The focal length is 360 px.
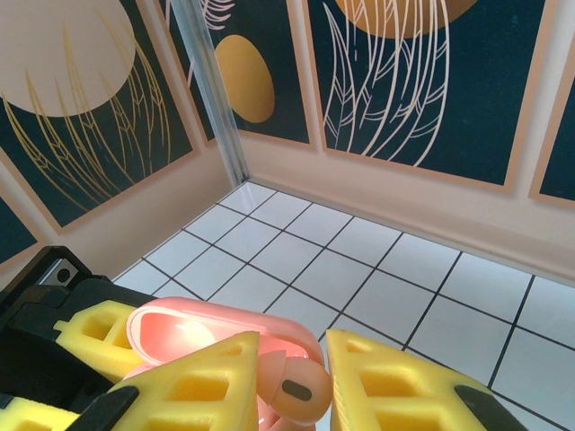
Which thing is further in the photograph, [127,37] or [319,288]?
[127,37]

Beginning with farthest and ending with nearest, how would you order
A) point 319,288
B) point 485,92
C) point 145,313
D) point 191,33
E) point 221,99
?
point 221,99, point 191,33, point 319,288, point 485,92, point 145,313

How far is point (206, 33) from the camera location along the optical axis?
2.332 ft

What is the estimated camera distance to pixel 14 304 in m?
0.129

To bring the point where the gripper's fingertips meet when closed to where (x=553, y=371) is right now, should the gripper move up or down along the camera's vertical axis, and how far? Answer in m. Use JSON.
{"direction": "down", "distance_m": 0.139}

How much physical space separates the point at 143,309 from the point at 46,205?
2.088 ft

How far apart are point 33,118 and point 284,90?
0.424 metres

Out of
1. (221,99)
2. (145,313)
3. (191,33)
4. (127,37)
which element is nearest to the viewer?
(145,313)

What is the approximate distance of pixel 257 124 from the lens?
30.68 inches

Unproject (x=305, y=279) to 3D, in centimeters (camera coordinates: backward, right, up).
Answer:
(-58.1, 3.1, -9.9)

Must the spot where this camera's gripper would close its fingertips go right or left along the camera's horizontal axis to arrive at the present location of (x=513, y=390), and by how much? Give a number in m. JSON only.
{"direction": "right", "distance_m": 0.252}

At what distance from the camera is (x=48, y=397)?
135 mm

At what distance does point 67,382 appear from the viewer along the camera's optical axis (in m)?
0.142

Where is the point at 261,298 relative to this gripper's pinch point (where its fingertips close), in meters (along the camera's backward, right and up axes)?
(-0.475, -0.043, -0.092)

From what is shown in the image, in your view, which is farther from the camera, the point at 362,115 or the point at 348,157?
the point at 348,157

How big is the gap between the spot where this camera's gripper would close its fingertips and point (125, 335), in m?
0.066

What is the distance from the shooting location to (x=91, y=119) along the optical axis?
63.1 cm

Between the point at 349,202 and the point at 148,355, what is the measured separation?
631 mm

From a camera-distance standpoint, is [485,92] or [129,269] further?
[129,269]

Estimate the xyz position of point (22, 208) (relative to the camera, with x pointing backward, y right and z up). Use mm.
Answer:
(-589, -444, 18)

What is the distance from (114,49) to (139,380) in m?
0.708

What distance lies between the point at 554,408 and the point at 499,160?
0.988 ft

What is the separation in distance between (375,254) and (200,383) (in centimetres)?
55.0

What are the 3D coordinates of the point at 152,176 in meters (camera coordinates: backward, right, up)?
(-0.748, -0.285, 0.090)

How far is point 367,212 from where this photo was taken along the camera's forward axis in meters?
0.684

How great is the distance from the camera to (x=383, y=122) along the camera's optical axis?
1.866 ft

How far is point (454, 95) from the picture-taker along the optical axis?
0.472m
